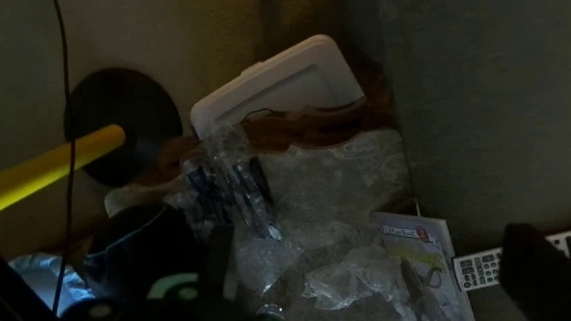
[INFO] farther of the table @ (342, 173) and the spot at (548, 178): the table @ (342, 173)
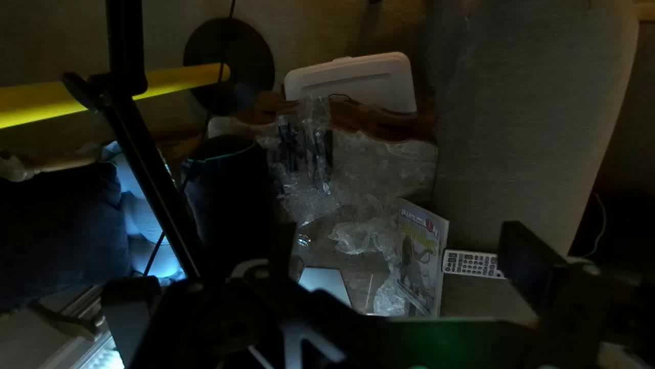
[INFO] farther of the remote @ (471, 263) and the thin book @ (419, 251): the thin book
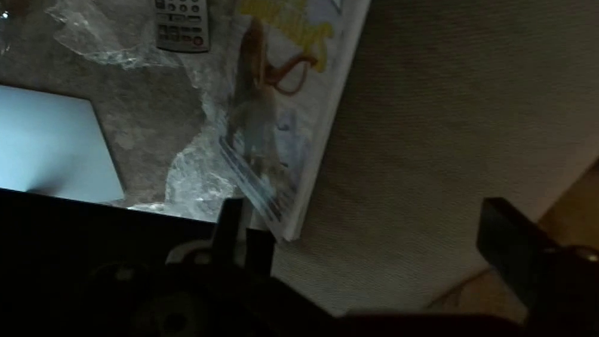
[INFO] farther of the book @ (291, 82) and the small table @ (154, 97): the small table
